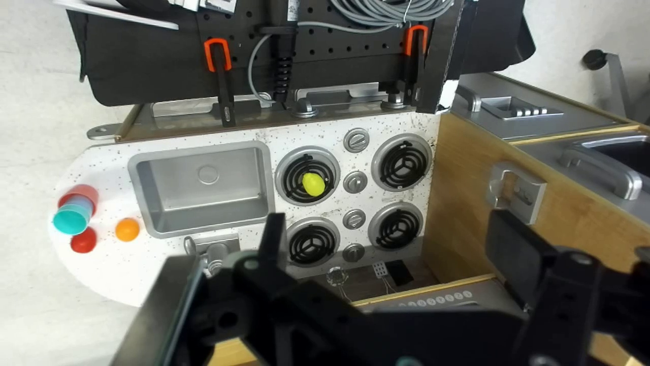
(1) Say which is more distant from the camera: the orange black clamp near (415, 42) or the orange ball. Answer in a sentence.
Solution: In terms of distance to the camera, between the orange black clamp near (415, 42) and the orange ball the larger belongs to the orange ball.
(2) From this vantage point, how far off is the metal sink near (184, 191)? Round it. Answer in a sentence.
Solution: From the lens, the metal sink near (184, 191) is about 77 centimetres away.
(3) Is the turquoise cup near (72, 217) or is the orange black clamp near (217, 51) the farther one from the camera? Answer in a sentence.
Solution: Of the turquoise cup near (72, 217) and the orange black clamp near (217, 51), the one with the larger depth is the turquoise cup.
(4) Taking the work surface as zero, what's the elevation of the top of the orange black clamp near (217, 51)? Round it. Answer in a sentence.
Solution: Measured up from the work surface, the highest point of the orange black clamp near (217, 51) is at 16 centimetres.
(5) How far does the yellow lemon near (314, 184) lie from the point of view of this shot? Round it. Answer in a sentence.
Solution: The range from the camera to the yellow lemon near (314, 184) is 72 centimetres.
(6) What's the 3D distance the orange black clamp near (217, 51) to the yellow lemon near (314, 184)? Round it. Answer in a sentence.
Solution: Going straight from the orange black clamp near (217, 51) to the yellow lemon near (314, 184) covers 33 centimetres.
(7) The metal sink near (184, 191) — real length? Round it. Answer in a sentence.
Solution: The object referred to as the metal sink near (184, 191) is roughly 25 centimetres long.
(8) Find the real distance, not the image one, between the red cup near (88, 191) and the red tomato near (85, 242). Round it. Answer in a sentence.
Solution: The actual distance between the red cup near (88, 191) and the red tomato near (85, 242) is close to 10 centimetres.
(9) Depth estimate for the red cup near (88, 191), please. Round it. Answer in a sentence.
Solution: The picture puts the red cup near (88, 191) at a depth of 65 centimetres.
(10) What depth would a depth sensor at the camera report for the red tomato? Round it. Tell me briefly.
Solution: The red tomato is at a depth of 68 centimetres.
